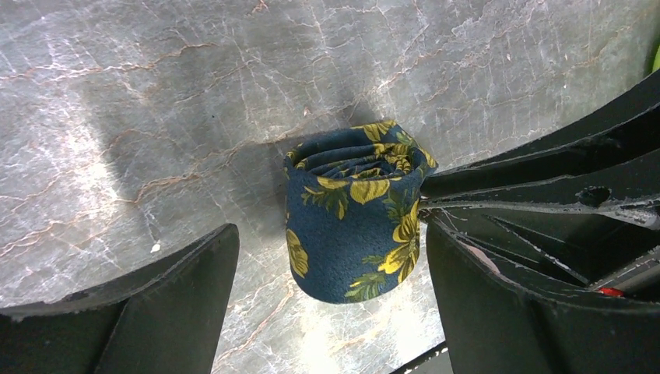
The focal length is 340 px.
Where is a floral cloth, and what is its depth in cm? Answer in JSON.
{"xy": [347, 227], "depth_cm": 13.9}
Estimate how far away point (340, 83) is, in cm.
19.5
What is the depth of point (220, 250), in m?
0.124
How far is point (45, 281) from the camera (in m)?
0.151
